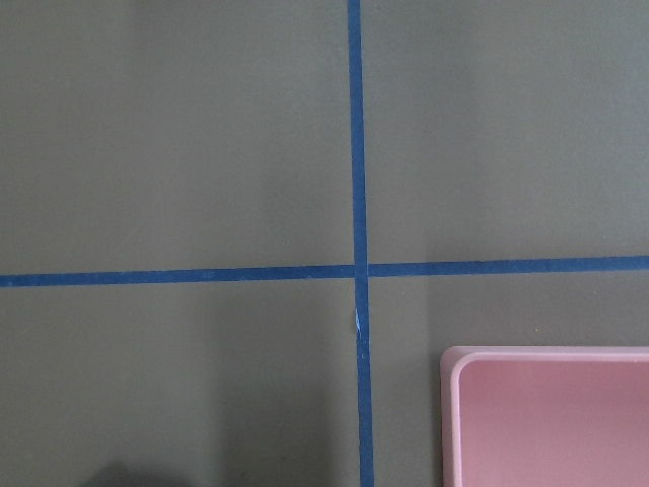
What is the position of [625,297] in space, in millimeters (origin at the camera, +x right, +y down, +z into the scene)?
(221, 41, 345)

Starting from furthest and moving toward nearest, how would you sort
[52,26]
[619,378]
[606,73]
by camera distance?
[52,26] > [606,73] > [619,378]

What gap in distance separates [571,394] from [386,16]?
0.324 m

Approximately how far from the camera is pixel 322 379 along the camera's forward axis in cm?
35.9

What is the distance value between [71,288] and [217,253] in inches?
4.94

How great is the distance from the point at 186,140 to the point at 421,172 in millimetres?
194

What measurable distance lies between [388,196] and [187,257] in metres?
0.169

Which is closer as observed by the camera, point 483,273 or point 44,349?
point 483,273

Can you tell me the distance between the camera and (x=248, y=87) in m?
0.387

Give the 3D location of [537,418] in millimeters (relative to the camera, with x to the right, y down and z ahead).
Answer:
(154, 128, 341)

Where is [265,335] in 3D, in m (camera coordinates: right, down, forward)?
(-0.047, 0.073, 0.367)

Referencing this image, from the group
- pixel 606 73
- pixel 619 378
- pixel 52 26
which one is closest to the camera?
pixel 619 378

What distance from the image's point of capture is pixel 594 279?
0.348m

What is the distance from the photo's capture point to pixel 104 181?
0.391 metres

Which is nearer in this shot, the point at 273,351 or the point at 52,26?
the point at 273,351

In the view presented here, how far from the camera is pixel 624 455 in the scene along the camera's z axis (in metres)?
0.333

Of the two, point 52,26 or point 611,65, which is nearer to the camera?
point 611,65

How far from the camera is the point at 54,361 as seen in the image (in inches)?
14.97

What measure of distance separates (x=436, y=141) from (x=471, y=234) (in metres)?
0.078

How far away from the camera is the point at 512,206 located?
1.176 feet

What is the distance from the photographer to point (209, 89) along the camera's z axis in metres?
0.390

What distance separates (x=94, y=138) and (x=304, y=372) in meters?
0.261

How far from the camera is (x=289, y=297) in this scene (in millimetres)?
368
